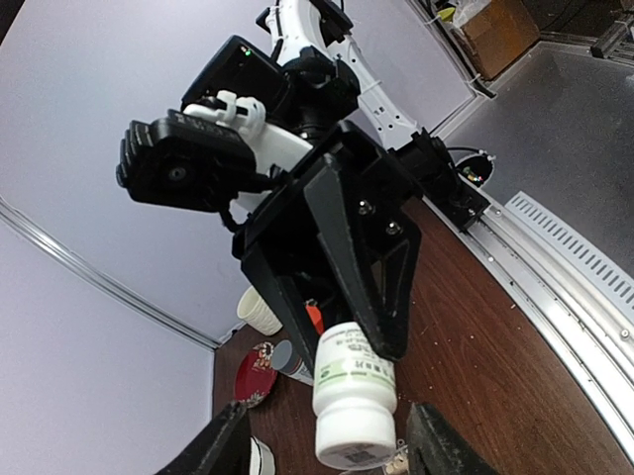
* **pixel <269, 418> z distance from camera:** 59 cm
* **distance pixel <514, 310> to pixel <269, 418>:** 48 cm
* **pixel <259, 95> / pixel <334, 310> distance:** 14 cm
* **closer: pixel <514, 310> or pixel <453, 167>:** Pixel <514, 310>
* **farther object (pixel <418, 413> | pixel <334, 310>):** Pixel <334, 310>
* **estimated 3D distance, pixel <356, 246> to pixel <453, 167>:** 48 cm
